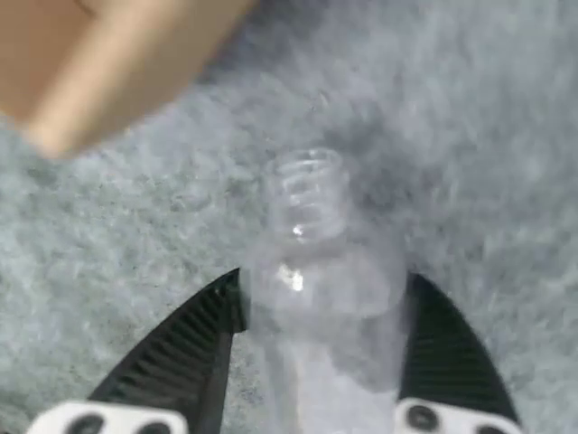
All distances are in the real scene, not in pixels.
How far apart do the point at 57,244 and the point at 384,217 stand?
0.333 ft

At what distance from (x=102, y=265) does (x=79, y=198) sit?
23 millimetres

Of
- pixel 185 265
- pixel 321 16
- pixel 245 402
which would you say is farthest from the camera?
pixel 245 402

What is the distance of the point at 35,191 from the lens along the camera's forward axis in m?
0.121

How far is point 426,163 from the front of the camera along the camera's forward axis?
10.7 centimetres

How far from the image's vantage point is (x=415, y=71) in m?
0.098

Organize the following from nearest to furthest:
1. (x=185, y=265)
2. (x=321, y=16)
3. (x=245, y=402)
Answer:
1. (x=321, y=16)
2. (x=185, y=265)
3. (x=245, y=402)

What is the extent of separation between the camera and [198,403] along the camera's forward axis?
8.1 cm

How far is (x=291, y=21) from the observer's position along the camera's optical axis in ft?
0.314

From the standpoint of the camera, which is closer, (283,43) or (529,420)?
(283,43)

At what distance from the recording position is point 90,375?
0.155 meters

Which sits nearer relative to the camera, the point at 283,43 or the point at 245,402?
the point at 283,43

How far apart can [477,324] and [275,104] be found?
9.1 cm

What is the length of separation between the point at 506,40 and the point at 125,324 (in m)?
0.140

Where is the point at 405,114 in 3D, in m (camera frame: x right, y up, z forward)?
(0.027, 0.026, 0.102)

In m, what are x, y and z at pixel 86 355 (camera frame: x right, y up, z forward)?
(-0.077, -0.051, 0.150)

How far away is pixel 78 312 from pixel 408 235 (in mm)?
113

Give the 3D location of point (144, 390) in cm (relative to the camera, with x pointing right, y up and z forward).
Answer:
(-3.0, -3.4, 8.1)

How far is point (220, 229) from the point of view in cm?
12.1

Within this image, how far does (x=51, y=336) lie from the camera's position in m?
0.147

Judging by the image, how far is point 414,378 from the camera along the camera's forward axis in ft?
0.282

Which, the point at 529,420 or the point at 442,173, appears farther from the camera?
the point at 529,420

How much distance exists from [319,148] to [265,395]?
97 mm
